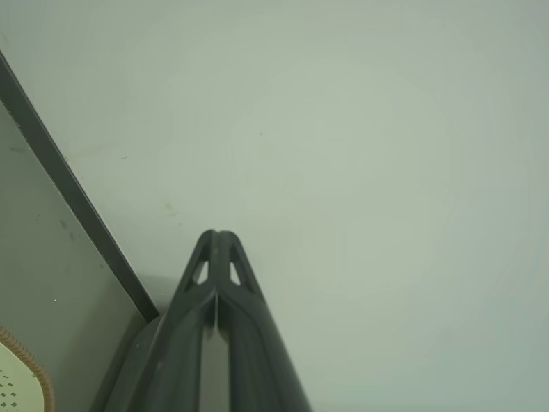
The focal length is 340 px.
> what is distance of pixel 363,48 to the camera
Roughly is fine. Use a full sentence.
The z-distance from the camera to pixel 363,48 is 51 cm.
> Give me the depth of pixel 262,122. Roughly is fine. Use a full sentence.
In this image, the depth of pixel 262,122 is roughly 56 cm.
> What's the distance to pixel 24,122 from the camera position? Roughly is fine. Use a full sentence.
From the look of it, pixel 24,122 is 54 cm from the camera.
> What's the depth of pixel 10,9 in this frame? Roughly is fine. Use a full sentence.
From where the picture was taken, pixel 10,9 is about 45 cm away.
